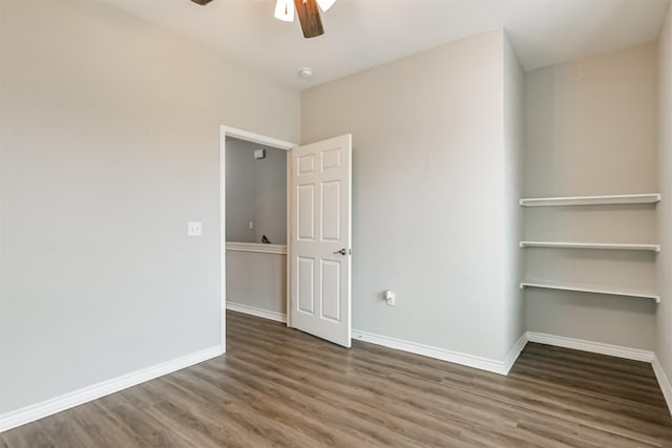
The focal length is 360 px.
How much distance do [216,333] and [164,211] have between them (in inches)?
46.2

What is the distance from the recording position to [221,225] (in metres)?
3.18

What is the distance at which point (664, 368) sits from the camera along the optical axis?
2.53 metres

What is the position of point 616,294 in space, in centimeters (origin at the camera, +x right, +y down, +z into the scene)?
(232, 58, 294)

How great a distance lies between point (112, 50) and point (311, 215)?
2.10 metres

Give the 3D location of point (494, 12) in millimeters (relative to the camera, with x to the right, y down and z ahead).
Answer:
(1129, -1515, 2537)

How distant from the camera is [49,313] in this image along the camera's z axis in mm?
2205

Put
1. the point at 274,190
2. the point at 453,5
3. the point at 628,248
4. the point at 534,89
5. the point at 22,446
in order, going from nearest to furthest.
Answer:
the point at 22,446 < the point at 453,5 < the point at 628,248 < the point at 534,89 < the point at 274,190

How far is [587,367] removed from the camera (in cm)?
289

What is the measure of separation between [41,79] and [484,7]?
293 centimetres

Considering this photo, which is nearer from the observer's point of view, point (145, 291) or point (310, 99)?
point (145, 291)

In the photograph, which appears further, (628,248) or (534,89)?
(534,89)

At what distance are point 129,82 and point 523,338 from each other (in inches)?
159

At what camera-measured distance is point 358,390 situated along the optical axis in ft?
8.13

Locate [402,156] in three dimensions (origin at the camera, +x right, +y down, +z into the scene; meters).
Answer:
(0.62, -0.62, 3.28)

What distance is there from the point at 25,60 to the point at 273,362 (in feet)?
8.75

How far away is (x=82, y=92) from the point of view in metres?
2.34

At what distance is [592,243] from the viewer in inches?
120

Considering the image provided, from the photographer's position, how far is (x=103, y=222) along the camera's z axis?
2436 millimetres

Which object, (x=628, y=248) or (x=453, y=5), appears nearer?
(x=453, y=5)

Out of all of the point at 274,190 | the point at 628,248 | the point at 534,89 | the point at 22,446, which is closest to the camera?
the point at 22,446

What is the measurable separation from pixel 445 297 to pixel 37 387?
291 centimetres

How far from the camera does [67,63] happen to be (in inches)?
89.7
